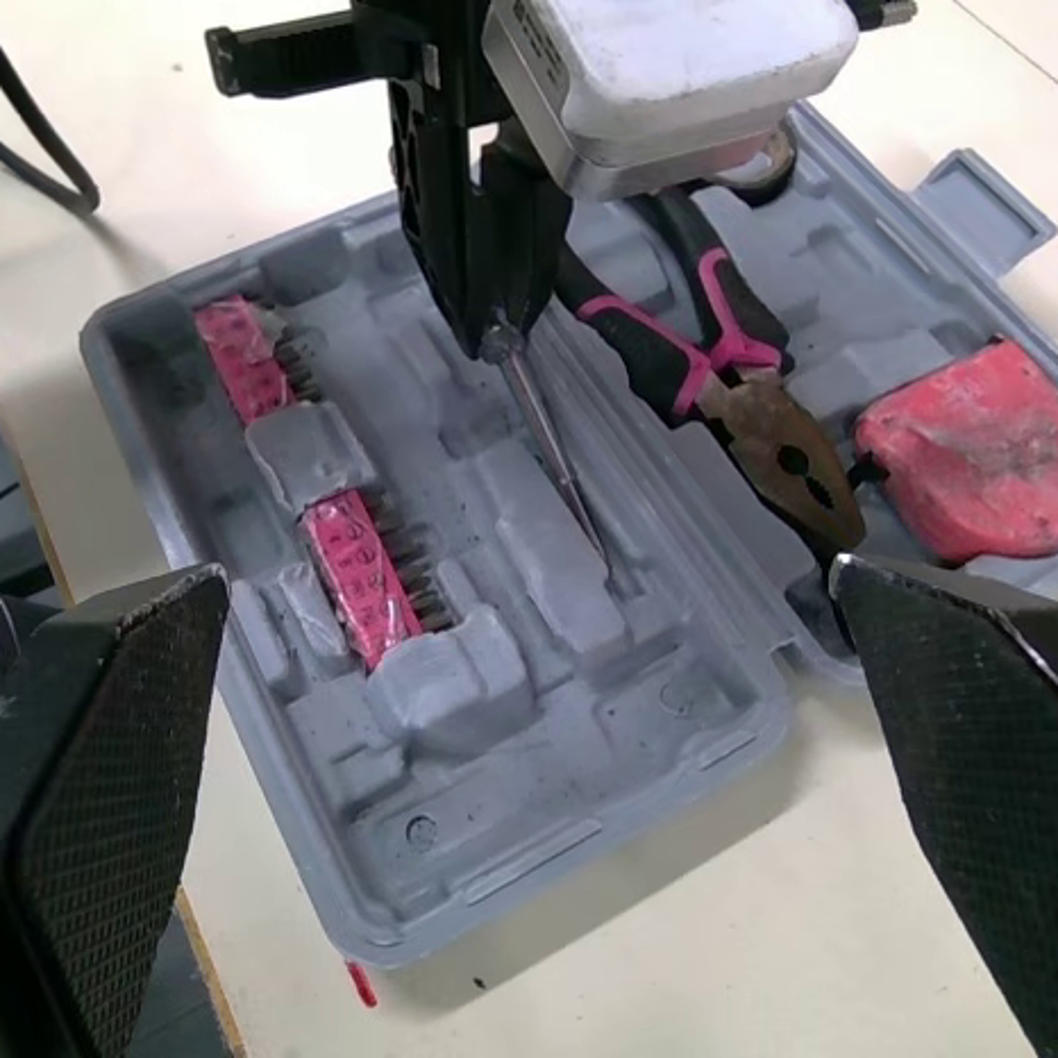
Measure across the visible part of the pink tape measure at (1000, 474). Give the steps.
Physical size ≈ 5.8 cm
Edges: (931, 373), (1054, 553)
Size in the image = √((1054 - 931)² + (553 - 373)²) = 218 px
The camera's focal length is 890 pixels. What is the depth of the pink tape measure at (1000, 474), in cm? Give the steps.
Depth = focal length · physical size / size in the image = 890 · 5.8 / 218 = 23.7 cm
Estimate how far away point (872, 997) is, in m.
0.196
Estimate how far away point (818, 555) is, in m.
0.232
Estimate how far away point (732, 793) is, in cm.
21.4
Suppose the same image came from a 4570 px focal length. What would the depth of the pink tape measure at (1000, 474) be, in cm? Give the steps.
Depth = focal length · physical size / size in the image = 4570 · 5.8 / 218 = 121.6 cm
